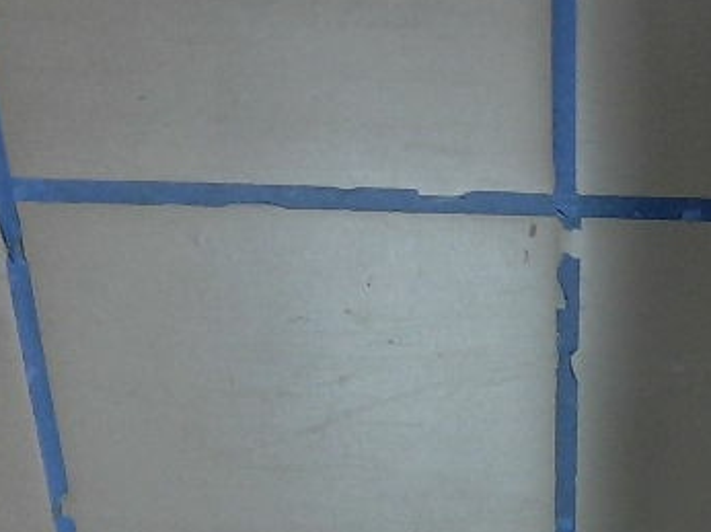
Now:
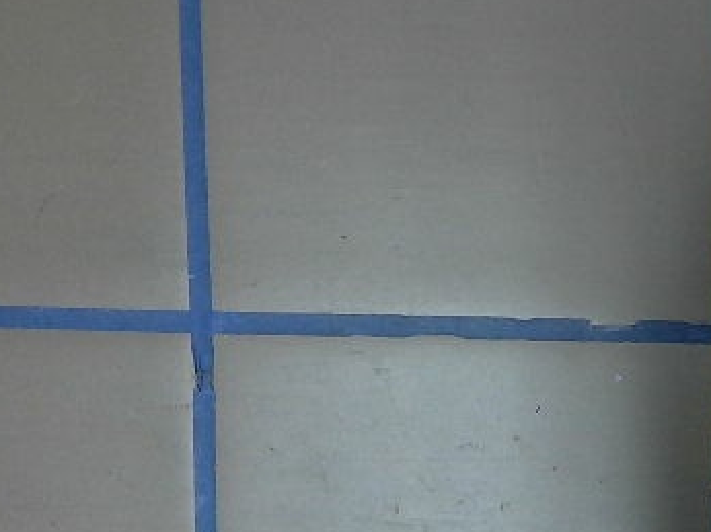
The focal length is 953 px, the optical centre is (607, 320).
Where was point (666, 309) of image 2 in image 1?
[499, 178]
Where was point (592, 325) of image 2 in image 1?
[420, 195]
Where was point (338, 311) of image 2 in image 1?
[146, 179]
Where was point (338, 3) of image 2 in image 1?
out of view
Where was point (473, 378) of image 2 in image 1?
[298, 251]
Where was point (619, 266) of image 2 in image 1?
[446, 131]
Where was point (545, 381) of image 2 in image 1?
[374, 253]
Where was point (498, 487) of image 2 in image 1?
[334, 360]
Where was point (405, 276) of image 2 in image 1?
[214, 141]
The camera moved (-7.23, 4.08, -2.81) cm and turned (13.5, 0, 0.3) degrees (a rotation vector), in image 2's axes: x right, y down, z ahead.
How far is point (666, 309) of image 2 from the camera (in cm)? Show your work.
In image 1: (499, 178)
Lens distortion: small
Without the rotation = (499, 178) rotated by (-13.5, 0, -0.3) degrees = (500, 404)
Disparity in x = 500 - 666 = -166 px
Pixels from centre = 500 - 607 = -107 px
Depth = (focal length * move right - pixels from centre * move ahead) / disparity = (953 * (-7.23) - (-107) * (-2.81)) / (-166) = (-6890.19 - 300.67) / (-166) = -7190.86 / (-166) = 43.3 cm
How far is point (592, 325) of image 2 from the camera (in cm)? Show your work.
In image 1: (420, 195)
Lens distortion: small
Without the rotation = (420, 195) rotated by (-13.5, 0, -0.3) degrees = (420, 422)
Disparity in x = 420 - 592 = -172 px
Pixels from centre = 420 - 607 = -187 px
Depth = (focal length * move right - pixels from centre * move ahead) / disparity = (953 * (-7.23) - (-187) * (-2.81)) / (-172) = (-6890.19 - 525.47) / (-172) = -7415.66 / (-172) = 43.1 cm
